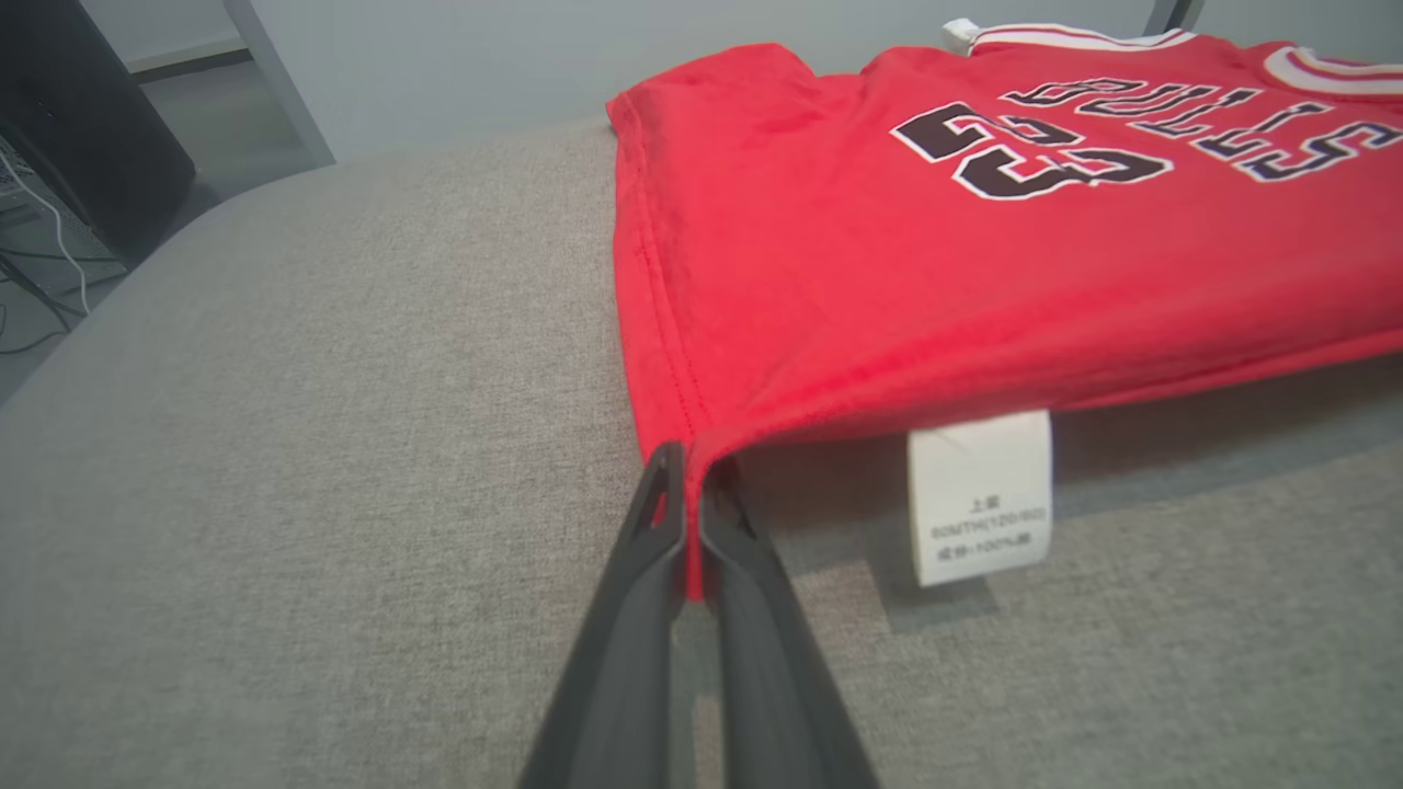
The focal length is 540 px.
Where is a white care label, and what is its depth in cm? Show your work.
Location: (981, 461)
Edges: (975, 422), (991, 572)
Span in pixels = sqrt((991 - 975)**2 + (572 - 422)**2) = 151 px
True span ~ 2.9 cm
Depth = focal length * true span / span in pixels = 540 * 2.9 / 151 = 10.4 cm
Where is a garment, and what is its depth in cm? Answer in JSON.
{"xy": [1064, 220], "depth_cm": 15.5}
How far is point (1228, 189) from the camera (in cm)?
15.9
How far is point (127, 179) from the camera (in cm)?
101.6
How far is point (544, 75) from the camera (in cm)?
57.8
